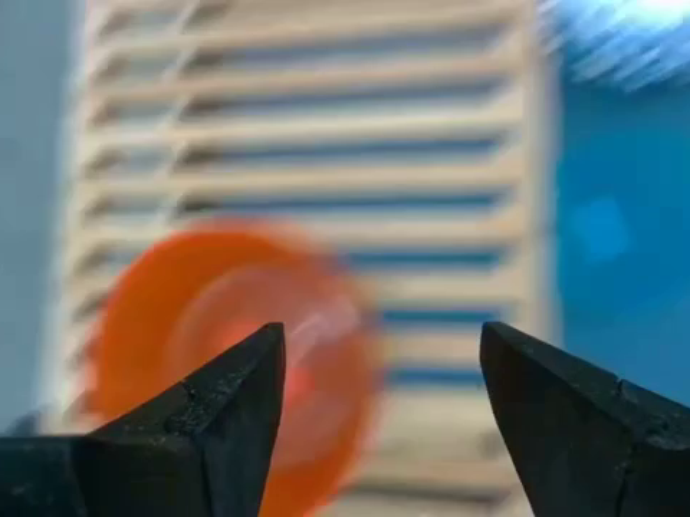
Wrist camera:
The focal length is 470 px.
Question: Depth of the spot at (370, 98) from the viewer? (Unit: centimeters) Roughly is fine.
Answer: 24 centimeters.

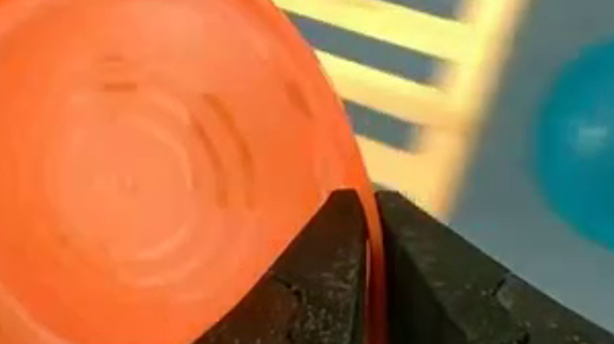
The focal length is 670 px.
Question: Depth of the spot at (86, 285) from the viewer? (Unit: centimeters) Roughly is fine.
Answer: 15 centimeters.

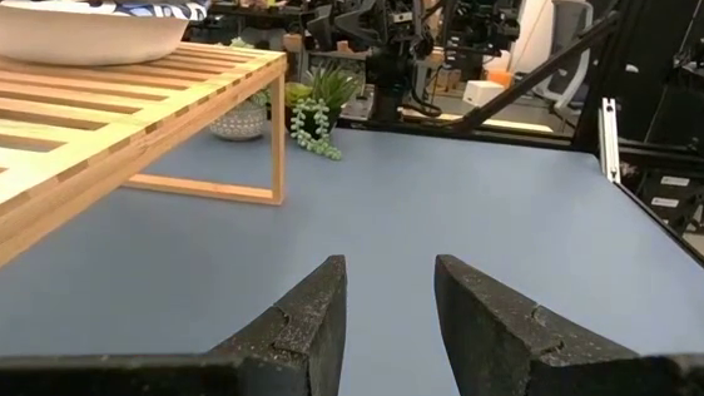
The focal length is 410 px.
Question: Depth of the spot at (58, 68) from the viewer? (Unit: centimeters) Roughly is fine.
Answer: 28 centimeters.

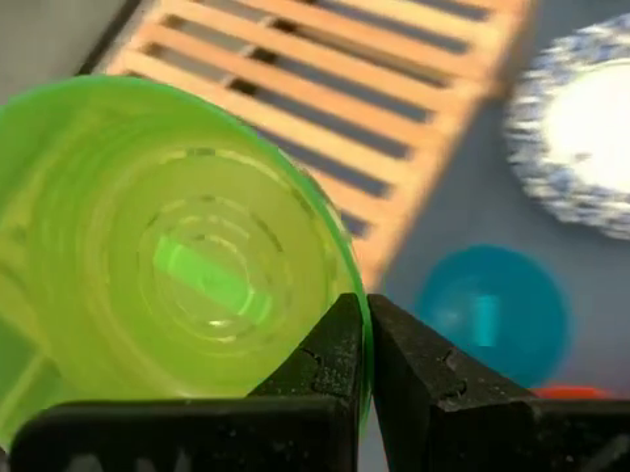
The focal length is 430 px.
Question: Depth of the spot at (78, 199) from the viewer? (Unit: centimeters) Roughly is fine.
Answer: 14 centimeters.

